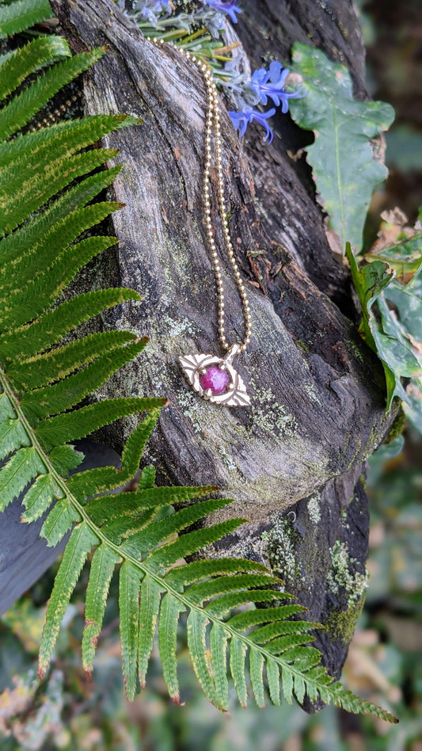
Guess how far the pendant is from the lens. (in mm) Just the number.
233

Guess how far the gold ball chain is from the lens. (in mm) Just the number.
252

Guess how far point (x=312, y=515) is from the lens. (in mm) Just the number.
264

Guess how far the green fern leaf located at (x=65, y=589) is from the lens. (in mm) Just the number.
215

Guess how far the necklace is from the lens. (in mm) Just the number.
235

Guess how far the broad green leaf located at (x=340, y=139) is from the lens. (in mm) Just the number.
303

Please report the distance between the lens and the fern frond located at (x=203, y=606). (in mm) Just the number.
233

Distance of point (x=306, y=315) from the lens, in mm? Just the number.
264

